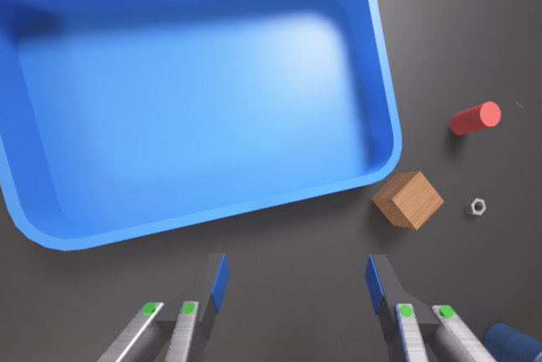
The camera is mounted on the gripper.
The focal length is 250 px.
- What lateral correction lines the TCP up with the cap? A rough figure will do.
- 132 millimetres to the right
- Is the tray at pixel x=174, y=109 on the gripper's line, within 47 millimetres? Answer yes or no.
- No
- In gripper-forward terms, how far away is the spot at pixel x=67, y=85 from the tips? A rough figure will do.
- 82 millimetres
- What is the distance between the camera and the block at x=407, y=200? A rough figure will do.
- 172 millimetres
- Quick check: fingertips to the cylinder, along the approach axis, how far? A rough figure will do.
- 5 millimetres
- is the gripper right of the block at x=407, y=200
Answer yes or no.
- No
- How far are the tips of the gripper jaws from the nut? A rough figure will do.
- 180 millimetres
